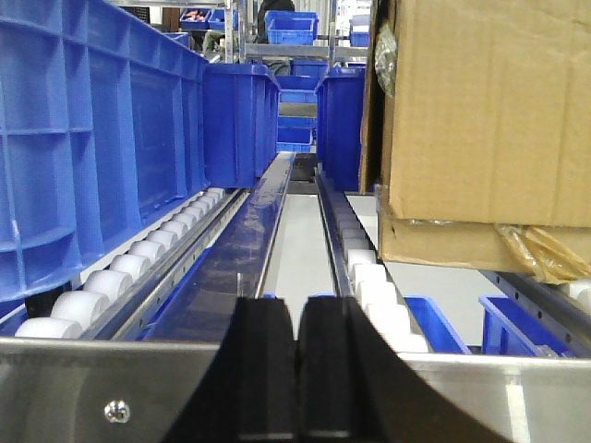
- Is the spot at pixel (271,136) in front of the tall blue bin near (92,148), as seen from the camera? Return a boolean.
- false
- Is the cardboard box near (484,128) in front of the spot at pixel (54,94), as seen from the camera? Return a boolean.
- false
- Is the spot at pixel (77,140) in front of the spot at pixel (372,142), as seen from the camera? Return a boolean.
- true
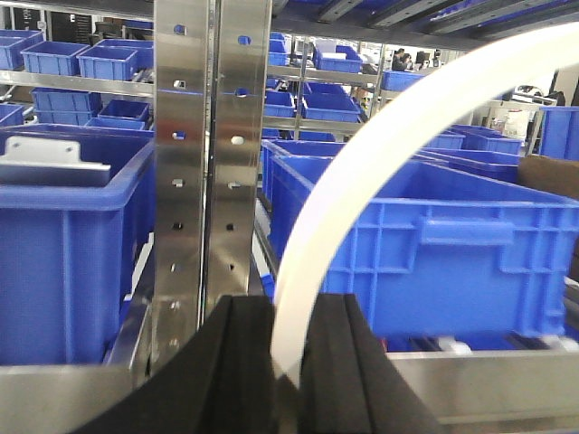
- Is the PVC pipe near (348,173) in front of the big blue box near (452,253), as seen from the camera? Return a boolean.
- true
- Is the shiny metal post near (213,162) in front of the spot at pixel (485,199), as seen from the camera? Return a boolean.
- true
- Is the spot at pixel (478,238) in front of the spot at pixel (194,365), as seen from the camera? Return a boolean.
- false
